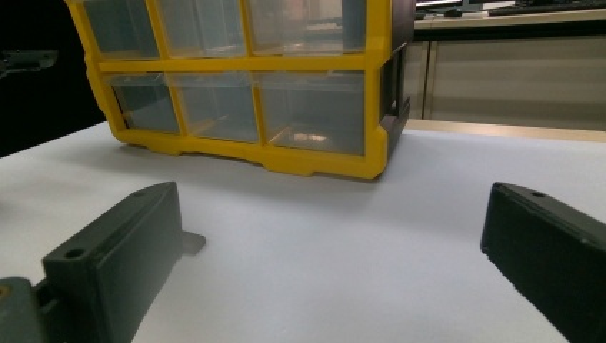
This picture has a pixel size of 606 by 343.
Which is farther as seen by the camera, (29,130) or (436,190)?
(29,130)

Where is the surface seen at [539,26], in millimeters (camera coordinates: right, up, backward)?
(847, 518, -1102)

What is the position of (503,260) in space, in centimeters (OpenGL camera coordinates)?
(5.5, -2.5, -8.4)

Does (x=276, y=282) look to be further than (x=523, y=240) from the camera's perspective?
Yes

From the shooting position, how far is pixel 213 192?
314mm

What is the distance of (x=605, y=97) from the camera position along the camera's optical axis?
43.67 inches

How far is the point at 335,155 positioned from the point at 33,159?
44.0 centimetres

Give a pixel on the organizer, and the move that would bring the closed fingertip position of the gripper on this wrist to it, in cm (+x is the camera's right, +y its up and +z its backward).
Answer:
(249, 86), offset (-6.4, 9.4, -21.0)

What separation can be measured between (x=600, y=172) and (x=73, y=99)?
118.6 centimetres

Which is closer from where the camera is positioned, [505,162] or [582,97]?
[505,162]

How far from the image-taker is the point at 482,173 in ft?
0.975

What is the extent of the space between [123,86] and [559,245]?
1.548 ft

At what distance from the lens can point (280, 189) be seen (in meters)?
0.307

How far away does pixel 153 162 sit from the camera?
39.5 cm

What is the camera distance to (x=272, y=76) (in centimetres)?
29.6

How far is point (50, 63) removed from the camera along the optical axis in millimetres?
310

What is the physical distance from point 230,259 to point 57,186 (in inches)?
10.63

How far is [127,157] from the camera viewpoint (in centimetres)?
41.6
